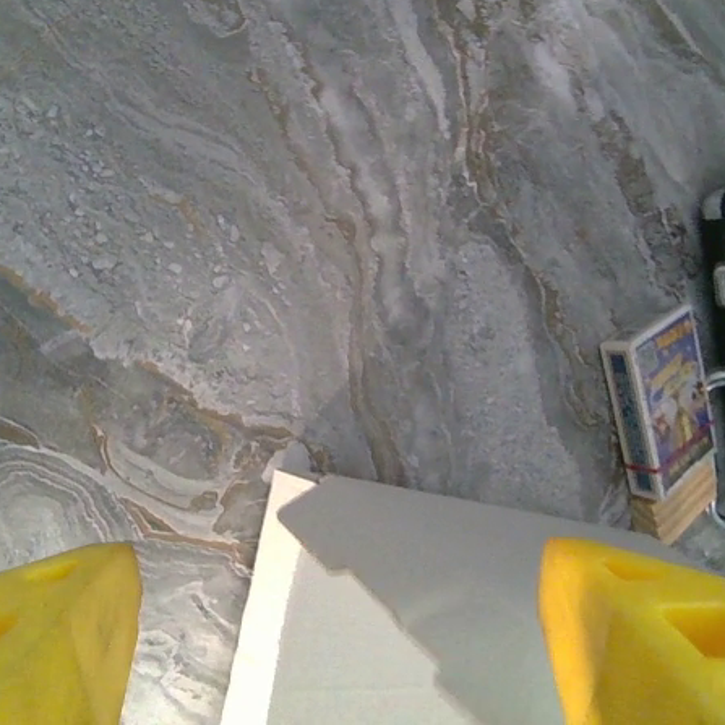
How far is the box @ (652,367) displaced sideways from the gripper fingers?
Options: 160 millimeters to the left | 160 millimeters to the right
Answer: 160 millimeters to the right
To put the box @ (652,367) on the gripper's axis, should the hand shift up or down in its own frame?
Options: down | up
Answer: down
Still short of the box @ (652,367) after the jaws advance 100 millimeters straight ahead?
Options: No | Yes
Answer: Yes
